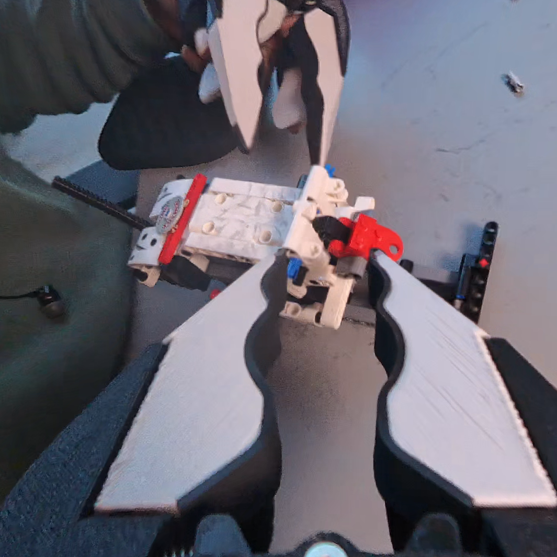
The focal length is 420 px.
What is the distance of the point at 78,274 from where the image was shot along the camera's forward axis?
14.00 inches

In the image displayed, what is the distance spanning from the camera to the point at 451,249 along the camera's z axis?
0.240 meters

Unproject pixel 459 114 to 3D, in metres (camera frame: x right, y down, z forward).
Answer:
(0.126, -0.111, 0.279)

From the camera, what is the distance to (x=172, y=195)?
0.260 m

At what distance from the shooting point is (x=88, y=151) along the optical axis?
1.752m

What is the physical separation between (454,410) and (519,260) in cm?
18.0

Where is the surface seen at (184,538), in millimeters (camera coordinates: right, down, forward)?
(-14, 40, 65)

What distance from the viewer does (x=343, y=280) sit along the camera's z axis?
19.5 centimetres

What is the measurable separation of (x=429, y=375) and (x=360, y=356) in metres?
0.161

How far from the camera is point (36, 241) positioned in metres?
0.344

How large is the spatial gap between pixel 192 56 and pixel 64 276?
19.2 cm

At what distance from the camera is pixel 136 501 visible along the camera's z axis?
2.54 inches

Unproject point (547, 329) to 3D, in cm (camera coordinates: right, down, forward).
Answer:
(13.7, 2.6, 19.6)

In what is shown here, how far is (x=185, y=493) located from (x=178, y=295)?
275 mm

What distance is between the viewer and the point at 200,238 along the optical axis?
0.705ft

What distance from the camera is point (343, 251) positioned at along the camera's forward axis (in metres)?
0.184

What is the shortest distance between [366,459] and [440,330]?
0.480ft
